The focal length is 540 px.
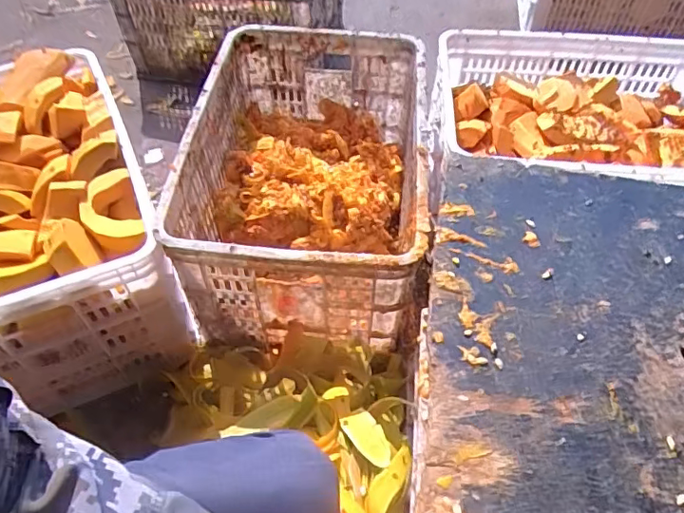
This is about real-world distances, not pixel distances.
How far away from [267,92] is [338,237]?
1.323 feet

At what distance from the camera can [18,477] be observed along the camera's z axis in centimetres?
32.8

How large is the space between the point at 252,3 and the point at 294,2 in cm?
14.2

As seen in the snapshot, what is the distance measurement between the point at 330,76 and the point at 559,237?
0.61 m

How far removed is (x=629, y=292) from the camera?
651 mm

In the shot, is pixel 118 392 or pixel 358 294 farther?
pixel 118 392

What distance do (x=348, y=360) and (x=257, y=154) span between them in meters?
0.42

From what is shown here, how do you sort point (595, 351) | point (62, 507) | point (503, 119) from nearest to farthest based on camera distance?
point (62, 507) < point (595, 351) < point (503, 119)

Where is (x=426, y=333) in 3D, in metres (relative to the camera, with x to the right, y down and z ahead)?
(0.097, 0.090, 0.620)

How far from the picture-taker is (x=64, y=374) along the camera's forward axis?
0.81 meters

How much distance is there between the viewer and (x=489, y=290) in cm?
65.0

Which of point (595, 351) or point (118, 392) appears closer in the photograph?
point (595, 351)

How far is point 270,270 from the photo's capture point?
718 millimetres

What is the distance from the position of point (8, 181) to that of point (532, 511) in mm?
809

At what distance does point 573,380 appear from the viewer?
577 mm

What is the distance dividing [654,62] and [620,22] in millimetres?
582

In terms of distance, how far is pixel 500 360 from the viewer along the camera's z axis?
23.21 inches

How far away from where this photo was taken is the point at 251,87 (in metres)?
1.13

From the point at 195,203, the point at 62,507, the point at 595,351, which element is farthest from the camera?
the point at 195,203

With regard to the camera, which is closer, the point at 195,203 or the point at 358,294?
the point at 358,294

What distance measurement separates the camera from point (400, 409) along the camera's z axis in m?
0.78

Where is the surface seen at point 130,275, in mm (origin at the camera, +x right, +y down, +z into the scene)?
(-279, 24, 707)

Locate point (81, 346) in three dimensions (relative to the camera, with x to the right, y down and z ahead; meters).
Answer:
(-0.379, 0.130, 0.778)
